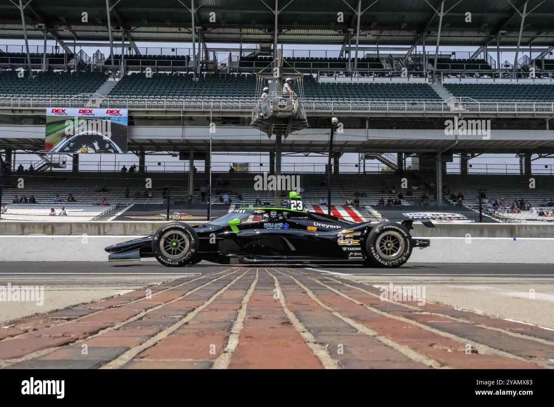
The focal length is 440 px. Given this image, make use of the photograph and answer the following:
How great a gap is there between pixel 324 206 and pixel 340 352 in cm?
2108

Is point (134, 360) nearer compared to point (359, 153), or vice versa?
point (134, 360)

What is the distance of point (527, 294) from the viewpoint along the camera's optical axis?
4.73 m

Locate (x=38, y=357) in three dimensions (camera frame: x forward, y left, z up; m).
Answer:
(1.57, 0.84, -0.55)

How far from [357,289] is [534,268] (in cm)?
620

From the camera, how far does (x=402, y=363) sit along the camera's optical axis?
4.82 ft

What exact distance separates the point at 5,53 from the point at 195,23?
15.3 m

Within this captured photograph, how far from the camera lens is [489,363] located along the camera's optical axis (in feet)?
4.90

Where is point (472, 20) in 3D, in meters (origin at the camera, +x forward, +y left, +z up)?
(33.12, -14.55, 13.63)

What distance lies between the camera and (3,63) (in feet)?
112

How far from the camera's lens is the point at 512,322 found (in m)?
2.62

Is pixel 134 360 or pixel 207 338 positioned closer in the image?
pixel 134 360

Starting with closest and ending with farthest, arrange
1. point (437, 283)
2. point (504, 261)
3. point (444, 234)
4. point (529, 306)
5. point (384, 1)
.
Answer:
1. point (529, 306)
2. point (437, 283)
3. point (504, 261)
4. point (444, 234)
5. point (384, 1)

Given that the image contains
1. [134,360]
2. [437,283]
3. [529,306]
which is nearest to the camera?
[134,360]

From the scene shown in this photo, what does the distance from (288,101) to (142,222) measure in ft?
24.8

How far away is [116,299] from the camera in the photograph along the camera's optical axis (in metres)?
3.46

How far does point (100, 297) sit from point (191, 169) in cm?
2180

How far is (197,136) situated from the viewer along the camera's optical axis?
2577 centimetres

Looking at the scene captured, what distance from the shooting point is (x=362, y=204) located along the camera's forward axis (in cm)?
2348

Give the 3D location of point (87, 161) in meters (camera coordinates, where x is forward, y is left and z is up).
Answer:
(26.89, 11.47, 2.51)

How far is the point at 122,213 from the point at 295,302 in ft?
63.6

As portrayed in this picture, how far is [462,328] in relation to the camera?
224 centimetres

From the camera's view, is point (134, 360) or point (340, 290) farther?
point (340, 290)
